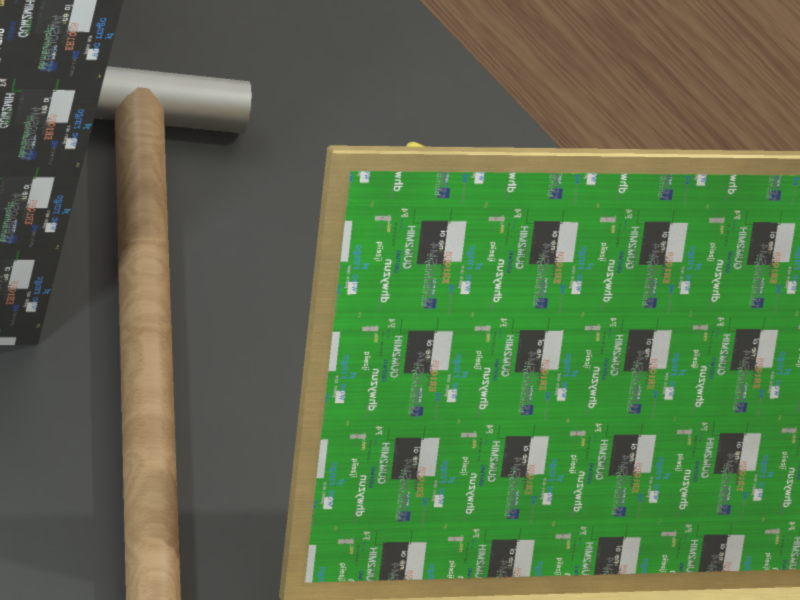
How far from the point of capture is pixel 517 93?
107.61 inches

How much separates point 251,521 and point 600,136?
1.188m

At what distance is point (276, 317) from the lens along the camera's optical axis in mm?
1662

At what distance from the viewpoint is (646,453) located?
1.566 meters

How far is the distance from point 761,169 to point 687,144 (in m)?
1.220

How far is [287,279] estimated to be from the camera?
167.9 centimetres

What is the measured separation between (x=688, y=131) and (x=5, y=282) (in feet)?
4.119

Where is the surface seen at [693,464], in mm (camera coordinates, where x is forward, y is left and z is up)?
(1575, -136, -76)

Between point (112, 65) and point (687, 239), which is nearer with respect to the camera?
point (687, 239)

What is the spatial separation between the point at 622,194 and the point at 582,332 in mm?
67

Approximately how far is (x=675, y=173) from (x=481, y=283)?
0.100m

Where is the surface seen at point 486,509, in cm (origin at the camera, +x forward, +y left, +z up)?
(155.4, -4.0, -9.6)

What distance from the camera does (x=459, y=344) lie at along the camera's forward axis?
1518 millimetres

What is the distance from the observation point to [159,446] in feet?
5.136

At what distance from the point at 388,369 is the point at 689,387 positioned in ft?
0.478

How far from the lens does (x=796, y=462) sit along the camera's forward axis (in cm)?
159.0

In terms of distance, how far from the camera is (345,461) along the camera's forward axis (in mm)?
1525

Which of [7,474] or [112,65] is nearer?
[7,474]

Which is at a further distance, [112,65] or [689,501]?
[112,65]

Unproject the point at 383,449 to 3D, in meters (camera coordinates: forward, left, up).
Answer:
(1.528, 0.007, -0.067)

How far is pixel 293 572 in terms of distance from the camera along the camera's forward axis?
1540mm
